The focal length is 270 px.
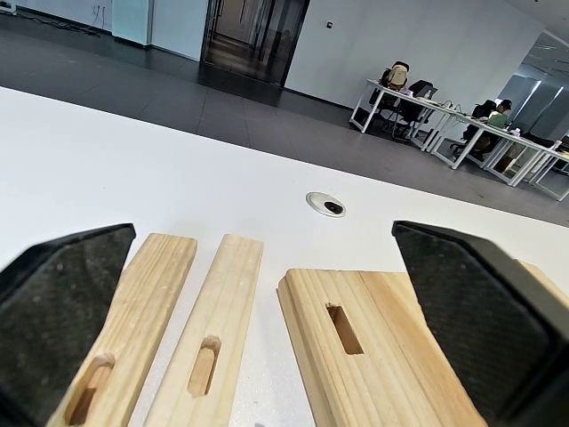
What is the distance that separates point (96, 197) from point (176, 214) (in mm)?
73

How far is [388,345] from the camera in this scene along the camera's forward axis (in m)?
0.18

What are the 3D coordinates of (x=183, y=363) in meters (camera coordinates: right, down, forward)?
(-0.051, 0.072, 0.140)

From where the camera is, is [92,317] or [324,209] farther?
[324,209]

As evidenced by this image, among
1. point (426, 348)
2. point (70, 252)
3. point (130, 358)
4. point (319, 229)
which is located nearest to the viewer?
point (70, 252)

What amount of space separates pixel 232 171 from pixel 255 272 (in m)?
0.22

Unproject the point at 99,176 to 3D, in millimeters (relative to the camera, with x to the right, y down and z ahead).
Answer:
(-193, -51, 285)

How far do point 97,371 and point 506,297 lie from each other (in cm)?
16.3

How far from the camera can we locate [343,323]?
190mm

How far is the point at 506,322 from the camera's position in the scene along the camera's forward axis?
0.05m

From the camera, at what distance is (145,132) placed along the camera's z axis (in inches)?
15.84

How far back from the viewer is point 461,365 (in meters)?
0.06

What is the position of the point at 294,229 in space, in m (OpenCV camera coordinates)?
(0.014, 0.004, 0.319)

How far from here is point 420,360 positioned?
17.7 centimetres

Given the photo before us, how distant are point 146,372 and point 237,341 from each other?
0.160ft

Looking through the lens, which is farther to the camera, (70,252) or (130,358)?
(130,358)

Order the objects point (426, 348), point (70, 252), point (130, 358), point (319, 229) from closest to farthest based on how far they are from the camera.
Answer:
point (70, 252), point (130, 358), point (426, 348), point (319, 229)

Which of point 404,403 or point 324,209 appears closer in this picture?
point 404,403

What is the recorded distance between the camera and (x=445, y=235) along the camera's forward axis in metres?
0.07

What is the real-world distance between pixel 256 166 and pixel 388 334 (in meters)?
0.31

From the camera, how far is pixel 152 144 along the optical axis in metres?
0.38

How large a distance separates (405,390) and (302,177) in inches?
13.61

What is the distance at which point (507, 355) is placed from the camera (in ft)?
0.17
